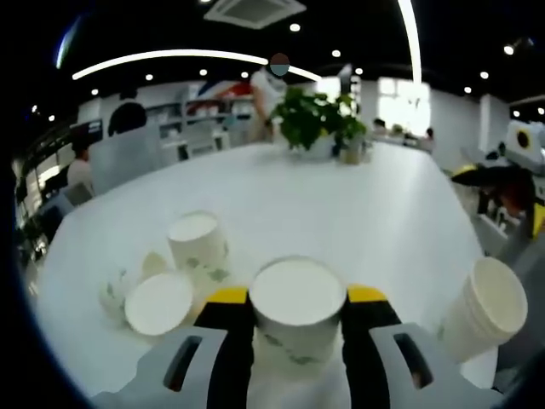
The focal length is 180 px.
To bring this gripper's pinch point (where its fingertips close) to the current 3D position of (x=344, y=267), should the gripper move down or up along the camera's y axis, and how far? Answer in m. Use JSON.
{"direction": "down", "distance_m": 0.022}

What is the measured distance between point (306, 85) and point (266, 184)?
6.534 metres

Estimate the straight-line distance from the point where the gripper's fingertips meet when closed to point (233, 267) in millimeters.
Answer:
116

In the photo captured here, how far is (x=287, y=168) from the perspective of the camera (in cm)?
61.9

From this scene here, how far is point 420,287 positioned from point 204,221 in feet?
0.830

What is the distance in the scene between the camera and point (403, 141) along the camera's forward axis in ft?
8.370

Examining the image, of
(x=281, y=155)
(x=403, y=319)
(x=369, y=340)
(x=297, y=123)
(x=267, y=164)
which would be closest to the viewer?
(x=369, y=340)

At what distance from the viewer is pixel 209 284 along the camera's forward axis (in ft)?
0.463

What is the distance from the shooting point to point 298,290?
88 mm

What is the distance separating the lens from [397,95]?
3.806 metres

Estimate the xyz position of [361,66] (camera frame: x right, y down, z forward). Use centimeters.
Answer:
(183.3, -376.7, 339.4)

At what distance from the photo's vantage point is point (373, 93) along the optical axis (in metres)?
4.216

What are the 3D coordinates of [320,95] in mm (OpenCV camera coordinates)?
(114, -447, 609)

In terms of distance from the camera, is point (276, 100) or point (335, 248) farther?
point (276, 100)

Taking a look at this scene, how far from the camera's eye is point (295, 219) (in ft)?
1.040

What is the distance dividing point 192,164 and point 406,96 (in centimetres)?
559.5

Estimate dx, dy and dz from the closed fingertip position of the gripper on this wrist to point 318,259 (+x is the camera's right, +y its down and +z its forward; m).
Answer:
(0.038, 0.014, 0.103)

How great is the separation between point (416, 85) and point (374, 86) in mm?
1353

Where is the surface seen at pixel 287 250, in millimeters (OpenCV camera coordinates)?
(-6, 56, 243)

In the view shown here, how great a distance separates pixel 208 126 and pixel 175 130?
2351 millimetres

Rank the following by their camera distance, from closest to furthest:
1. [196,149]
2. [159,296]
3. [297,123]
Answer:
1. [159,296]
2. [297,123]
3. [196,149]

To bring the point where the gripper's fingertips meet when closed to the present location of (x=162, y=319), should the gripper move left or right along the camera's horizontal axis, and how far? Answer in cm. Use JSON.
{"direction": "left", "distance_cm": 6.5}

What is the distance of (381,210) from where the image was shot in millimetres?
345

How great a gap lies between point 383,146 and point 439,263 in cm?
144.2

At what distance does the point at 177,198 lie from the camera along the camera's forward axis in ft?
1.332

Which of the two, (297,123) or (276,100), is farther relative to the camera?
(276,100)

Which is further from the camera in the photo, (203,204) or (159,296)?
(203,204)
